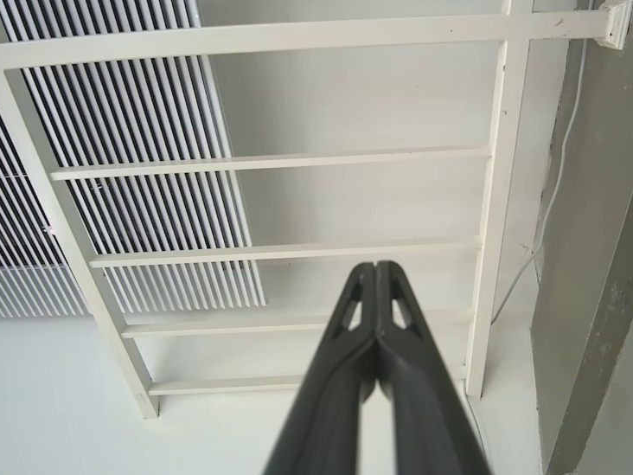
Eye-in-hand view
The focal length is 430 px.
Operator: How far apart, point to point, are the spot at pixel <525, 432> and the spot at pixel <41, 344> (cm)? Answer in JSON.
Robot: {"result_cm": 132.7}
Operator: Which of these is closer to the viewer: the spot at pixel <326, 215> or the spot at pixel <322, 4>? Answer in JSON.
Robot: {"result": "spot at pixel <322, 4>"}
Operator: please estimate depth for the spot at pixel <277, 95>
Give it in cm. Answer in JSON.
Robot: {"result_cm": 95.6}
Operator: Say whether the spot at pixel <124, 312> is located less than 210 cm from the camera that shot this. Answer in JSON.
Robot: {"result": true}
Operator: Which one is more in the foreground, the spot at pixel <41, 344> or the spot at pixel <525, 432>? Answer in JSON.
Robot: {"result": "spot at pixel <525, 432>"}
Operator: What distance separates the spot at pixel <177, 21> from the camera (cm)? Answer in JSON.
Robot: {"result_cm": 75.3}
